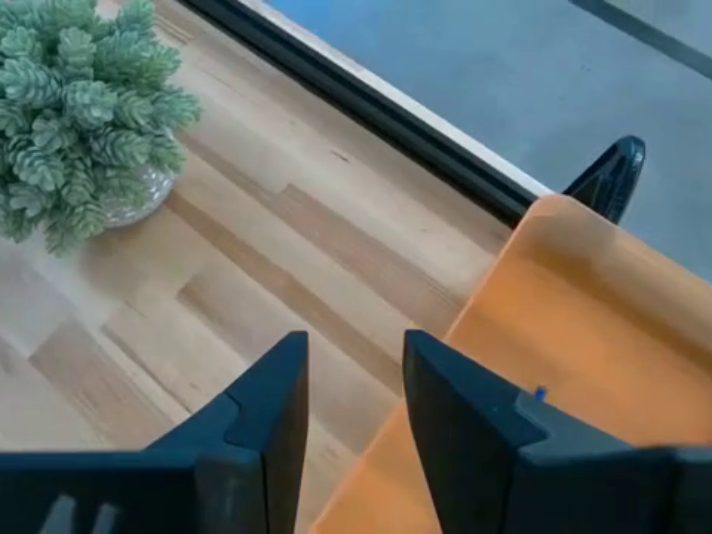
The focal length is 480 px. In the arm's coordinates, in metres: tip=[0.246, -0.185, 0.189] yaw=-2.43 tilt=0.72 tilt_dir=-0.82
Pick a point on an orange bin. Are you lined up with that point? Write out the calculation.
Orange bin: at (592, 321)
Spot straight below the gripper: (343, 414)
Gap right in the image ≈ 0.166 m
Gap up in the image ≈ 0.059 m
Image right, in the arm's axes = (cos(yaw), sin(yaw)) = (cos(-2.43), sin(-2.43)) = (-0.757, -0.653)
Image up, in the arm's axes = (-sin(yaw), cos(yaw)) = (0.653, -0.757)
Move = gap right × image right + gap up × image up = 0.166 × (-0.757, -0.653) + 0.059 × (0.653, -0.757) = (-0.087, -0.153) m
New position = tip + move = (0.246, -0.185) + (-0.087, -0.153) = (0.159, -0.338) m
Distance to move = √((-0.087)² + (-0.153)²) = 0.176 m
Lined up (within 0.02 m)? 0.176 ≥ 0.02, so no
